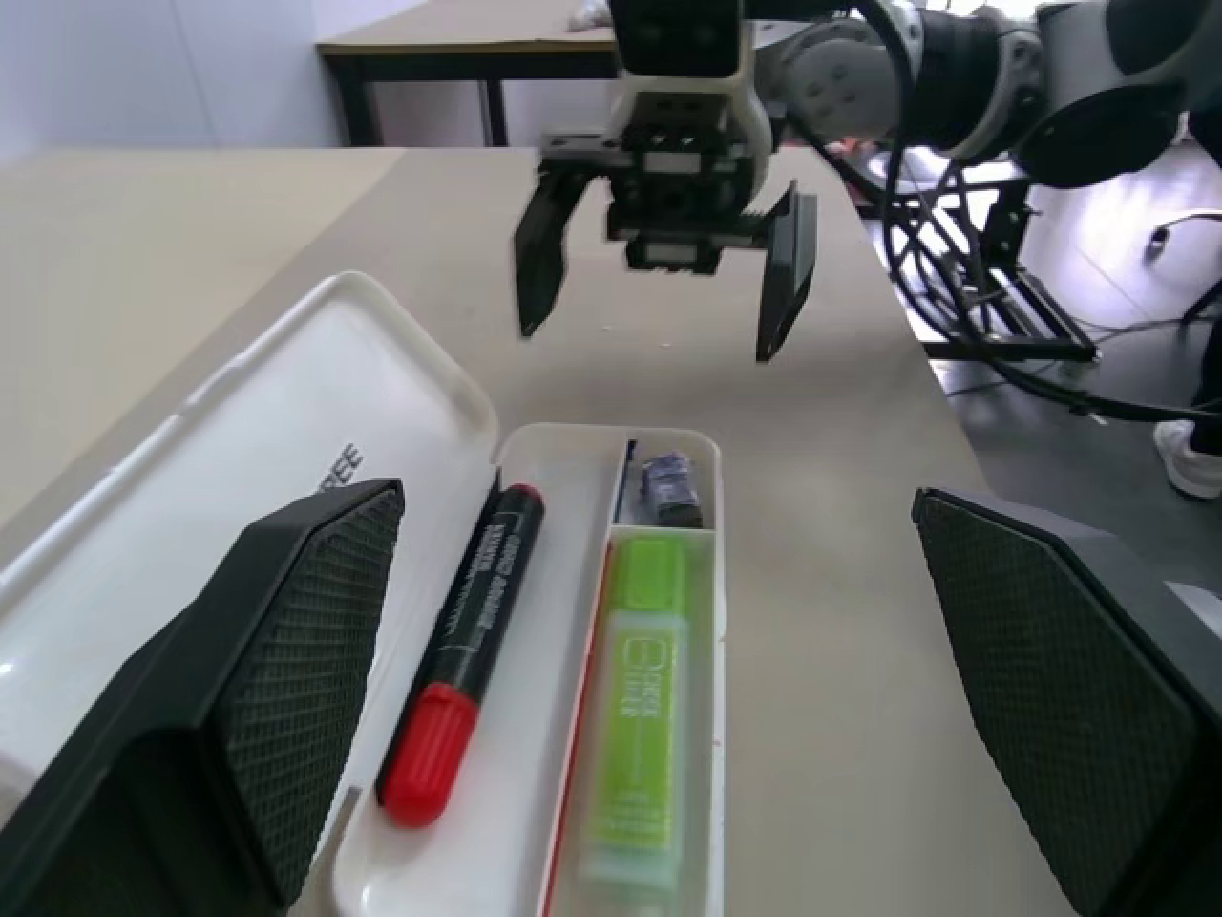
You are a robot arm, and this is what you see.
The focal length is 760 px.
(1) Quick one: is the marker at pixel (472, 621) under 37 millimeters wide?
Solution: yes
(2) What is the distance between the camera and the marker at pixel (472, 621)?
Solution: 240 millimeters
